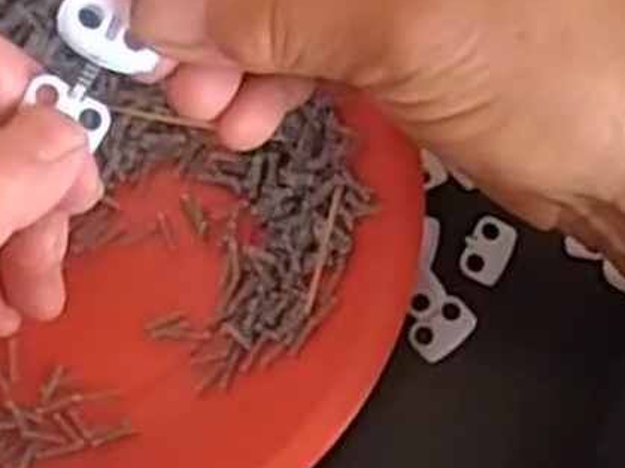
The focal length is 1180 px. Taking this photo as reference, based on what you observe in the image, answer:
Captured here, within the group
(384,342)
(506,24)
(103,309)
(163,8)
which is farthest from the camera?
(103,309)

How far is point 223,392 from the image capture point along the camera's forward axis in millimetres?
316

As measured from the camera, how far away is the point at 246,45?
23.6 centimetres

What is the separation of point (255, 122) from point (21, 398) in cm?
10.6

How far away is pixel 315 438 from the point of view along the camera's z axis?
0.29 metres

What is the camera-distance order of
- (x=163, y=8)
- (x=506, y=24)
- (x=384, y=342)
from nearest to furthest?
1. (x=506, y=24)
2. (x=163, y=8)
3. (x=384, y=342)

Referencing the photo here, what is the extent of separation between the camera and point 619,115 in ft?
0.74

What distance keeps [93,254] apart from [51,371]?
3.5cm

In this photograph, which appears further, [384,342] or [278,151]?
[278,151]

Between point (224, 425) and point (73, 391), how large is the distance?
0.04m

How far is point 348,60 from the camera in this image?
22.9cm

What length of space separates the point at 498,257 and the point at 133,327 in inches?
4.07

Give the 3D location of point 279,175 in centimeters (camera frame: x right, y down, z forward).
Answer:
(-0.9, -1.6, 32.7)

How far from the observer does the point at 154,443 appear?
0.31 m

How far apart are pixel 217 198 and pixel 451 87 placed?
0.397ft

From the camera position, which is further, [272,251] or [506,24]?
[272,251]

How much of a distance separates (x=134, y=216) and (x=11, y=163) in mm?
101

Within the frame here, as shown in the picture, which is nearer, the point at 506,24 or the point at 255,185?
the point at 506,24

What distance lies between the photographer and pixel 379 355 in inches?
11.66

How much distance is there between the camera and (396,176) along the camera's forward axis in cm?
31.0

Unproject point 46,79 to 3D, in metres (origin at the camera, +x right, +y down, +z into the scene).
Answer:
(-0.056, -0.033, 0.250)

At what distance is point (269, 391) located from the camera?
1.014 ft

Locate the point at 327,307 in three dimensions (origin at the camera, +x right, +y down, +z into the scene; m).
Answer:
(0.004, 0.020, 0.312)
